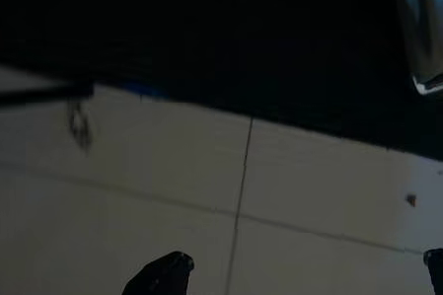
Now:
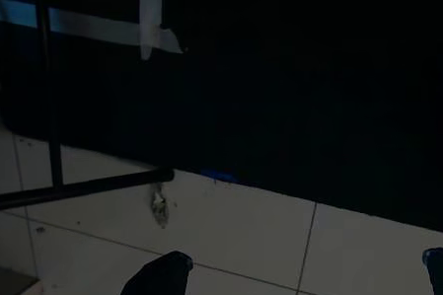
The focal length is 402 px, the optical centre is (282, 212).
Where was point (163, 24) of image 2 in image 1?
out of view
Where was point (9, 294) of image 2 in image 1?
out of view
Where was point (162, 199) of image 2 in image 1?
[82, 119]
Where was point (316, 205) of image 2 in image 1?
[252, 120]
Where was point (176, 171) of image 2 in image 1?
[96, 86]
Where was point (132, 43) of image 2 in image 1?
out of view
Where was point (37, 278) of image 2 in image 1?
out of view
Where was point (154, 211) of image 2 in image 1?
[74, 133]
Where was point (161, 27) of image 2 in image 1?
out of view
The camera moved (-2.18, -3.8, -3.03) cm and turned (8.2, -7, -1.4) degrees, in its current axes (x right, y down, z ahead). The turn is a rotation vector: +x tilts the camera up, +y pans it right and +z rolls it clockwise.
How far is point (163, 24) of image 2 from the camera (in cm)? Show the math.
Match in image 1: out of view, so can't triangulate
Estimated depth ≈ 56.8 cm
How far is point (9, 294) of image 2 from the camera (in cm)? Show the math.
Match in image 1: out of view, so can't triangulate
Estimated depth ≈ 86.1 cm
